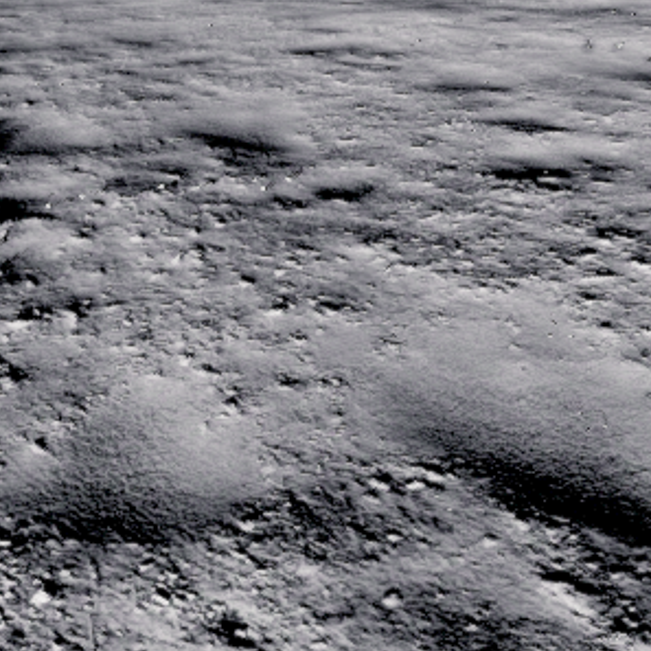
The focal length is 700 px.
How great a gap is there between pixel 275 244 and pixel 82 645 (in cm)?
268

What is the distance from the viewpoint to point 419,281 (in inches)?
155

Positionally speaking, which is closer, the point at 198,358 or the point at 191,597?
the point at 191,597

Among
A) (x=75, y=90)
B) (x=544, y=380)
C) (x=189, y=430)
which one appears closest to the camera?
(x=189, y=430)

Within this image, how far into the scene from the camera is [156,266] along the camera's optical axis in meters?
4.02

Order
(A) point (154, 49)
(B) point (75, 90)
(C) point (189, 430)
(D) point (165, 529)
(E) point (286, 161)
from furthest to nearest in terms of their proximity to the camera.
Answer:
(A) point (154, 49) > (B) point (75, 90) > (E) point (286, 161) > (C) point (189, 430) > (D) point (165, 529)

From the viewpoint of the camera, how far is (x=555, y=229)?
14.6ft

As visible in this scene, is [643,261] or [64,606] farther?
[643,261]

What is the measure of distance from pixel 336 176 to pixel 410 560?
3.36 metres

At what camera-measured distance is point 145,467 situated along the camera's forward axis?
269cm

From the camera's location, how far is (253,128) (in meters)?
6.08

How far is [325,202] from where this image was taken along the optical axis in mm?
4791

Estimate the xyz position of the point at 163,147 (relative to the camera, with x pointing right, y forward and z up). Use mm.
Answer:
(-1355, 5669, 1467)

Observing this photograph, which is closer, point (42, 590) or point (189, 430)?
point (42, 590)

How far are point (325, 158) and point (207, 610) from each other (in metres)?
3.95

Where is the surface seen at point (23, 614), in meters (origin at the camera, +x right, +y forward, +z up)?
(-0.96, 2.15, -0.92)

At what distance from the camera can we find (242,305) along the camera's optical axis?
3682mm

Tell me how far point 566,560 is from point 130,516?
4.95 feet

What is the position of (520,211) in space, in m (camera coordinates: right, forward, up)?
(1.24, 4.67, 0.74)

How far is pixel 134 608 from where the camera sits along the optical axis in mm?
2189

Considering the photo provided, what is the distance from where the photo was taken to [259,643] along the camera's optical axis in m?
2.12

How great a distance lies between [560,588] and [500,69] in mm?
6333

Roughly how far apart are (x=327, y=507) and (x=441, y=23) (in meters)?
8.32
